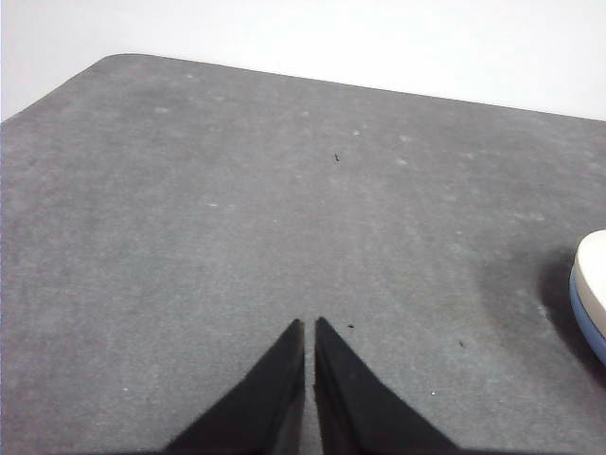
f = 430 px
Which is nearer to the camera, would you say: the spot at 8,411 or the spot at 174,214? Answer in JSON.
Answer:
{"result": "spot at 8,411"}
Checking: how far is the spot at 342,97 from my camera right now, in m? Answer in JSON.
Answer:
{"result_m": 0.652}
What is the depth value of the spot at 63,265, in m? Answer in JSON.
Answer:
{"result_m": 0.286}
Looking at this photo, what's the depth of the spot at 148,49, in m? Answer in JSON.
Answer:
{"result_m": 0.677}
